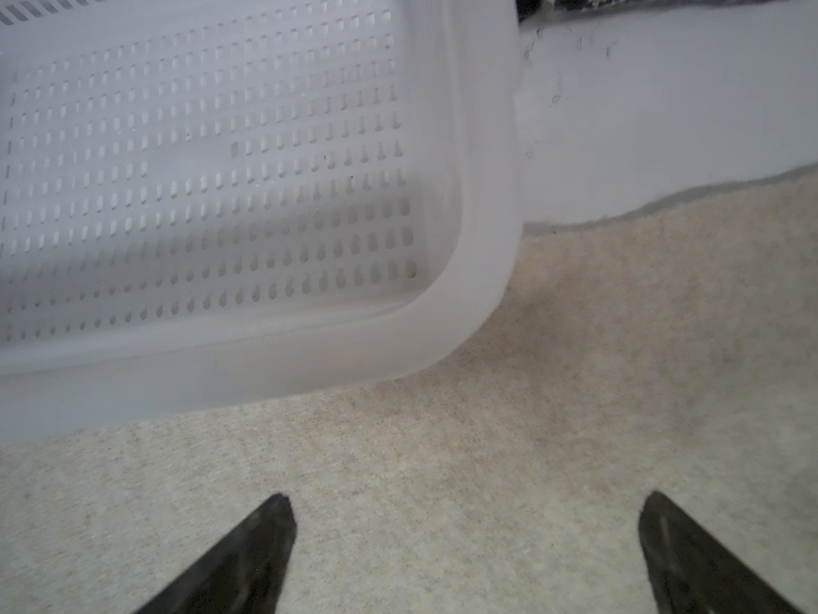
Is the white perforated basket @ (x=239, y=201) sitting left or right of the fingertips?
I'm going with left.

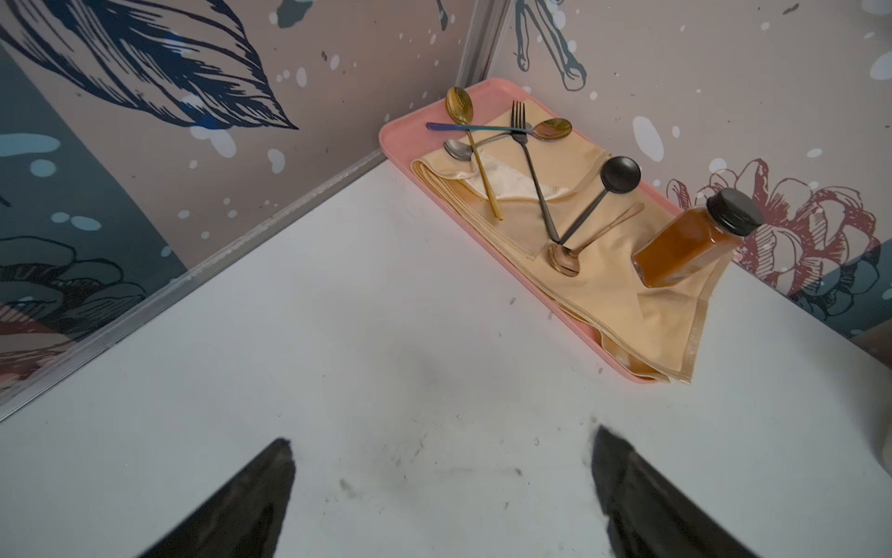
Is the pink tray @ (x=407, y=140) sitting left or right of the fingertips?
I'm going with left.

